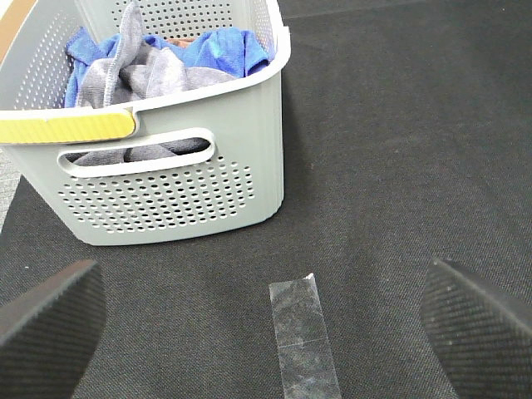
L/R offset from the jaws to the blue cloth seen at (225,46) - left by 4.2 centimetres
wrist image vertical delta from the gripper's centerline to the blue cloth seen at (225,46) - up by 4.8 centimetres
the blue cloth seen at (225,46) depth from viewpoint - 50.9 centimetres
